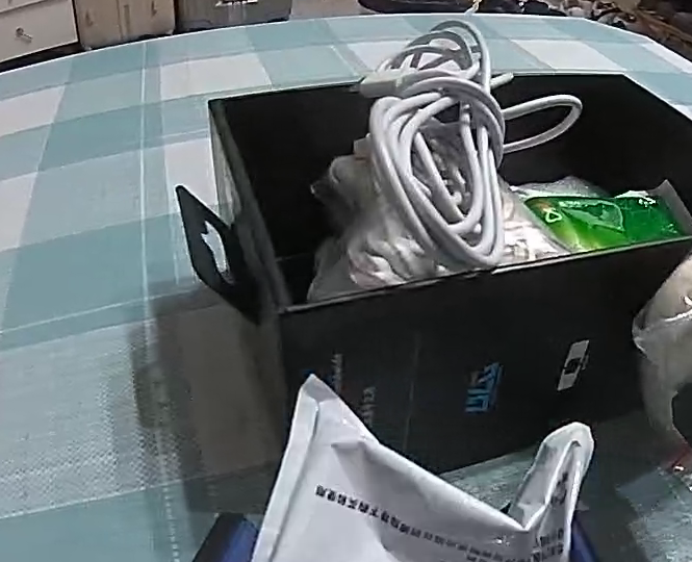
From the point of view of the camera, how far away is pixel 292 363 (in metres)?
0.133

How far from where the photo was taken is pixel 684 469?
0.178 meters

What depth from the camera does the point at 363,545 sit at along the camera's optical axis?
0.110 meters

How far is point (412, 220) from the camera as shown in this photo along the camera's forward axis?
0.125 metres

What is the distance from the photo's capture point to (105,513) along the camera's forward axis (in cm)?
16.8

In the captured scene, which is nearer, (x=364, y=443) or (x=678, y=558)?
(x=364, y=443)

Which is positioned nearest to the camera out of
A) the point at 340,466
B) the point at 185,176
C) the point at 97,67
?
the point at 340,466

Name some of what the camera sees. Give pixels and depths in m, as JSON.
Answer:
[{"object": "black box", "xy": [478, 366], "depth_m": 0.153}]

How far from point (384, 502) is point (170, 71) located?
415 mm

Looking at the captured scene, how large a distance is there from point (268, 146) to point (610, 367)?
0.141 m

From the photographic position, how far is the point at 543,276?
0.140 meters

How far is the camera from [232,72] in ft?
1.456

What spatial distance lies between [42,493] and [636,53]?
582mm

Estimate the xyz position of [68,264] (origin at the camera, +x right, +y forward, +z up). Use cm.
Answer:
(-12.2, 26.3, 1.0)

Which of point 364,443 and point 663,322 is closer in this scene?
point 364,443

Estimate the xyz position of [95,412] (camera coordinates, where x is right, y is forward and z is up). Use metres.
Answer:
(-0.084, 0.198, -0.041)

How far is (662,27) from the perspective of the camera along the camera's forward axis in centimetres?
157.0

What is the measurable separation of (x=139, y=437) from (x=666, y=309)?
0.516 ft
